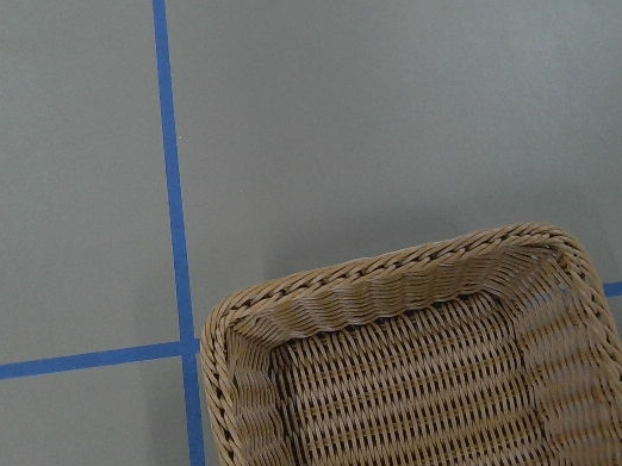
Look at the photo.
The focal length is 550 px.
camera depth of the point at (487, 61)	45 cm.
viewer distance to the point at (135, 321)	39 cm.
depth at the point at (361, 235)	41 cm.
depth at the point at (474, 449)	36 cm.
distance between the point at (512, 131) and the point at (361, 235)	15 cm.
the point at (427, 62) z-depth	45 cm.
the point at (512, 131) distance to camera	44 cm.
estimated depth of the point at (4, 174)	41 cm.
